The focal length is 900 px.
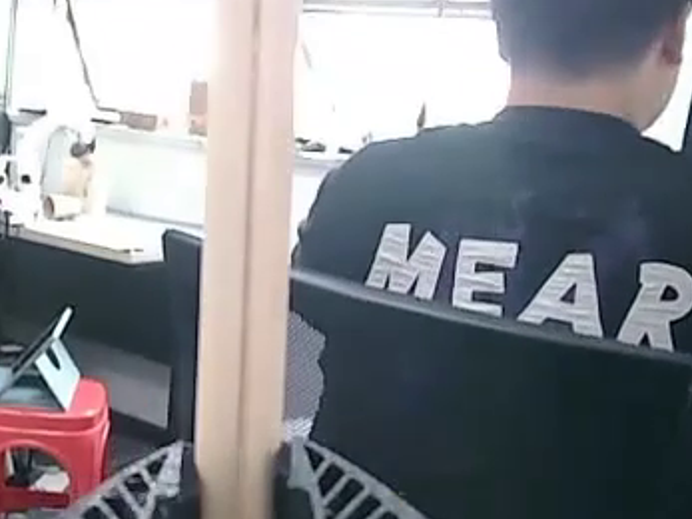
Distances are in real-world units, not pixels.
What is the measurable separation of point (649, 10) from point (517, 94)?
123mm

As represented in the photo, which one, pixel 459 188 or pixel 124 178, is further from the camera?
pixel 124 178

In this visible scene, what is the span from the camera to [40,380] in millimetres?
1434

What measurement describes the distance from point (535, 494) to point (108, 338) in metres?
1.45

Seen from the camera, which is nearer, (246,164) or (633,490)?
(246,164)

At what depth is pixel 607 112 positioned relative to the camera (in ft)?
2.62

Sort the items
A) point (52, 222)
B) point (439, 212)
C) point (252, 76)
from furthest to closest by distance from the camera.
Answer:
point (52, 222) > point (439, 212) > point (252, 76)

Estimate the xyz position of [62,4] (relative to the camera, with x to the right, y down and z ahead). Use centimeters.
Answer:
(-77.8, -69.7, 249.0)

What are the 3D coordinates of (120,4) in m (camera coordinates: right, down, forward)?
(-0.601, -0.676, 2.421)

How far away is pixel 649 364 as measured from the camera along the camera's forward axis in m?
0.61

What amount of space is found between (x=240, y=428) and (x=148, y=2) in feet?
7.94

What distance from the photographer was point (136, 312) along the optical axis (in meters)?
1.91

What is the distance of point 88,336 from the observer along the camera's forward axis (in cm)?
196.9

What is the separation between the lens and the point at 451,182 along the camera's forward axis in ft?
2.62

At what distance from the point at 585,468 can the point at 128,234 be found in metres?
1.49

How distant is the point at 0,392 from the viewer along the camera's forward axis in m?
1.41

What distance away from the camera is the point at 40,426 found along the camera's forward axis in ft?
4.48

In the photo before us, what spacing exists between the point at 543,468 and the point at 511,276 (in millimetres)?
174

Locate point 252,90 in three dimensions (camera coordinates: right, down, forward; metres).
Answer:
(-0.013, -0.023, 0.125)

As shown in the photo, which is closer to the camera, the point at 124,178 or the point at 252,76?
the point at 252,76

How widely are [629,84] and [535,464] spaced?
34.3 centimetres

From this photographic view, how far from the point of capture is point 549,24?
789 millimetres

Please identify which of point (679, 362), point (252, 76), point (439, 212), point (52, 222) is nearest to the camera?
point (252, 76)
